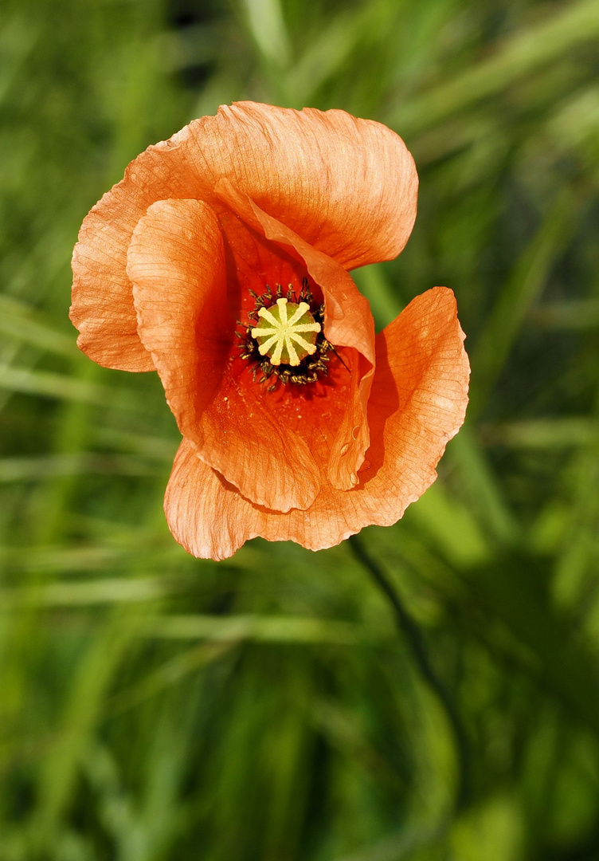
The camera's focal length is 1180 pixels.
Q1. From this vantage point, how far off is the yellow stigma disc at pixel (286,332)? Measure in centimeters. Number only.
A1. 16.6

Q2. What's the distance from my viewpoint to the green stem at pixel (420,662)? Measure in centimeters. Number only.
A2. 16.7

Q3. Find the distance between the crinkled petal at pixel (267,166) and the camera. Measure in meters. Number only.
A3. 0.147

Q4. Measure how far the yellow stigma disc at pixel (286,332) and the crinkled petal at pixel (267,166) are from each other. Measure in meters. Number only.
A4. 0.027

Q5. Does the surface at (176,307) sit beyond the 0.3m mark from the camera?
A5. No.

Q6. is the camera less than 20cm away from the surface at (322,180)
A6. Yes.

